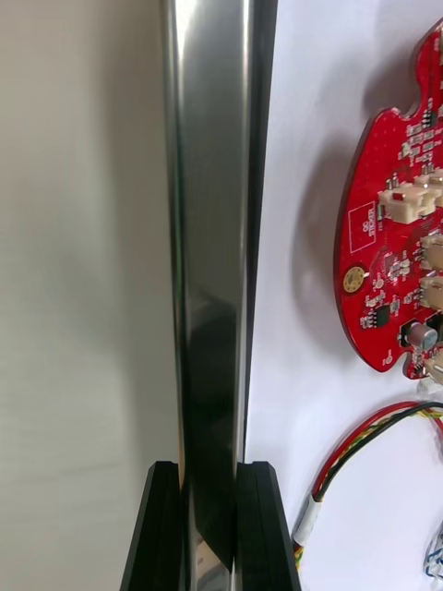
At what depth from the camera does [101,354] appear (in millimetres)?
113

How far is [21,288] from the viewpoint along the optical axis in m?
0.100

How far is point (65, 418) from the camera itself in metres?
0.120

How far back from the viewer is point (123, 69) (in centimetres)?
8.5

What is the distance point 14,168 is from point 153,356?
6.5cm

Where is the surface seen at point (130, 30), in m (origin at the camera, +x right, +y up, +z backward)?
(-0.019, 0.060, -0.082)

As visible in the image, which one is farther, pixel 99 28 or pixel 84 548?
pixel 84 548

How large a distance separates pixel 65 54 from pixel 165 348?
0.269ft

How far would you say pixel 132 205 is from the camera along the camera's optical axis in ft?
0.318

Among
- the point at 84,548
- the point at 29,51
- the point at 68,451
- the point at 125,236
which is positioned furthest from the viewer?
the point at 84,548

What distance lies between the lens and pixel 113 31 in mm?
81

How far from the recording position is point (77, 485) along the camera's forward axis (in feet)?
0.437

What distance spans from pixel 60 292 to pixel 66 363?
0.078ft

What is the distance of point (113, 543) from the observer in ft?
0.491

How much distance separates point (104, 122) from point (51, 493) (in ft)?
0.418

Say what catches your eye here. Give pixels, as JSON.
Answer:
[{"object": "round red circuit board", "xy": [388, 268]}]

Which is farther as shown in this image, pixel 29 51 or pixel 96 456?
pixel 96 456

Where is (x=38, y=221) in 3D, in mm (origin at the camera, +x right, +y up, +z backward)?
(-46, 19, -94)
